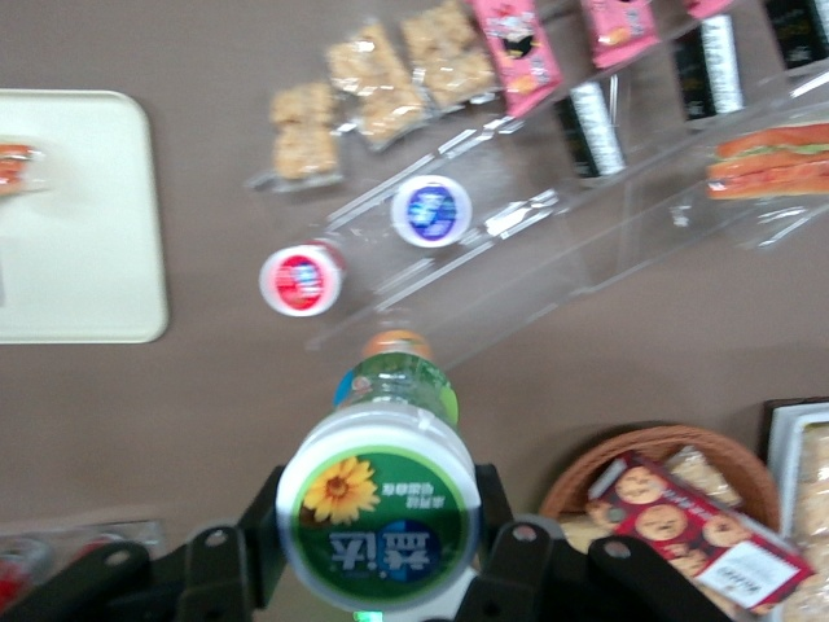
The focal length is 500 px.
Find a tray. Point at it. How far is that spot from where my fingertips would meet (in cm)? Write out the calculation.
Where the fingertips would meet: pixel (388, 483), depth ≈ 15.5 cm
Tray: pixel (78, 219), depth ≈ 53.4 cm
Ahead = object depth − fingertip depth = 53.4 − 15.5 = 37.9 cm
Right of the fingertips ≈ -35.9 cm
Down from the fingertips ≈ -15.3 cm
Total distance = √(ahead² + right² + down²) = √(37.9² + (-35.9)² + (-15.3)²) = 54.4 cm
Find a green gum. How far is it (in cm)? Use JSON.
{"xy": [378, 512], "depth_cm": 12.6}
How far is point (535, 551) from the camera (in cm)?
9.9
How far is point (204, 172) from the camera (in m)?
0.53
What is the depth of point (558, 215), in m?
0.55
